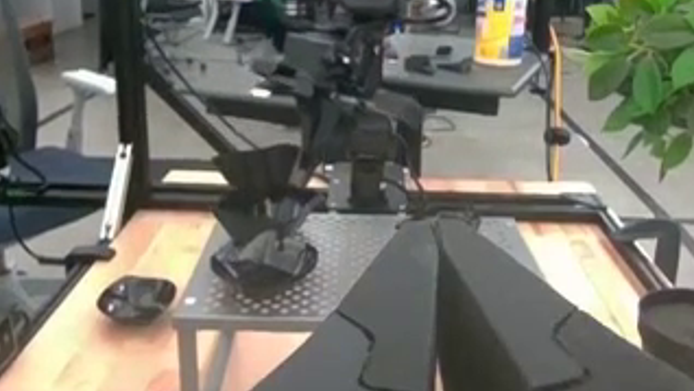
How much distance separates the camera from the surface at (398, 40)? Approximately 174 cm.
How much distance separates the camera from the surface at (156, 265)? Approximately 94 cm.
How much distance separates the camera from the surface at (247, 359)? Approximately 76 cm.
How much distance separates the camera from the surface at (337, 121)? Approximately 70 cm.
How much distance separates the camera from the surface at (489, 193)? Approximately 114 cm.
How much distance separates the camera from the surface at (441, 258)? Approximately 9 cm.
